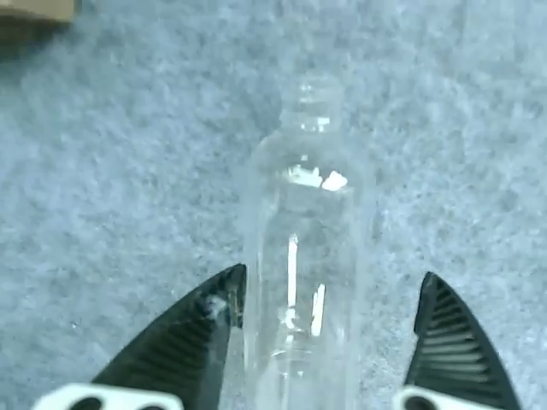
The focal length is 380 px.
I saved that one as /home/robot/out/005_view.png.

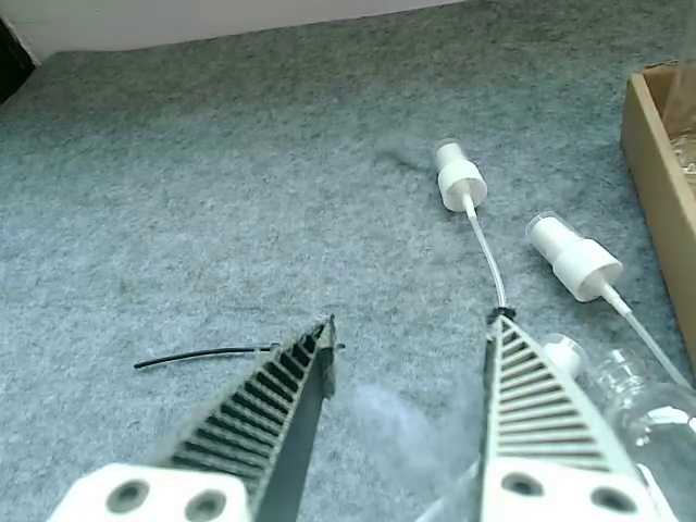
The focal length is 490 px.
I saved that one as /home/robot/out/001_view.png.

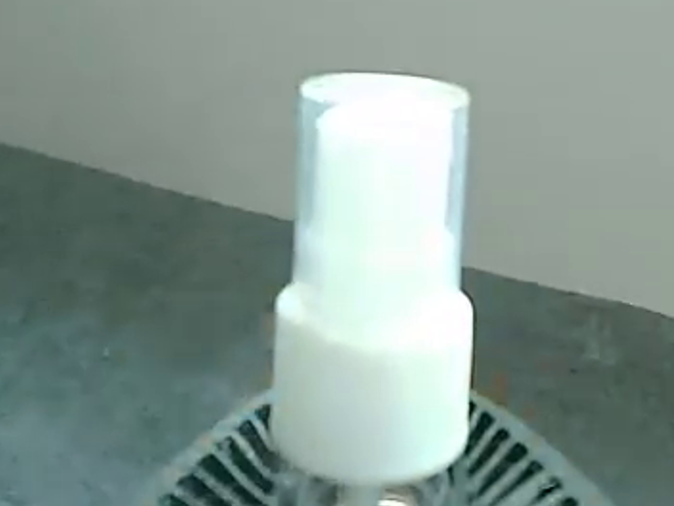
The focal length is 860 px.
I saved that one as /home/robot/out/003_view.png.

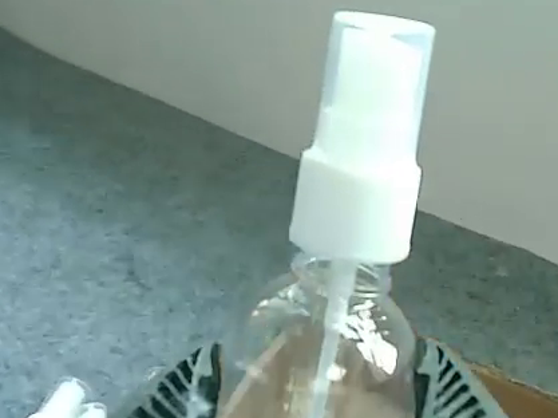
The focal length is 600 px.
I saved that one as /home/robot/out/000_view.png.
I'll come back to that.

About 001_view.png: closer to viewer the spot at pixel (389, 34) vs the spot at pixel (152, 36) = The spot at pixel (389, 34).
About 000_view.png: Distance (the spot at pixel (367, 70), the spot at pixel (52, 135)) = 0.46 m.
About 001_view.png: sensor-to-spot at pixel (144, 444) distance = 0.22 m.
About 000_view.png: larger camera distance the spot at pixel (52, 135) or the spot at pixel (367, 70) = The spot at pixel (52, 135).
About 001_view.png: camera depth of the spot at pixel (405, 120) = 0.32 m.
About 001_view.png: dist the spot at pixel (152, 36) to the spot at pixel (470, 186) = 0.38 m.
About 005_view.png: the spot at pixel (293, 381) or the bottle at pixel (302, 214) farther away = The spot at pixel (293, 381).
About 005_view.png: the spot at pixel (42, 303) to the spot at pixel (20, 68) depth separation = 0.03 m.
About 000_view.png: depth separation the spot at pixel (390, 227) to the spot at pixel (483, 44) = 0.28 m.
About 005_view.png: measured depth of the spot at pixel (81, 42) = 0.12 m.
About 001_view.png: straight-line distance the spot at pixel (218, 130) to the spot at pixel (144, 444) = 0.23 m.
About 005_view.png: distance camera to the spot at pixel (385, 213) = 0.15 m.
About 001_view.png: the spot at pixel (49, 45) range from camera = 0.50 m.
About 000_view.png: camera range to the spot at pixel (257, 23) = 0.49 m.
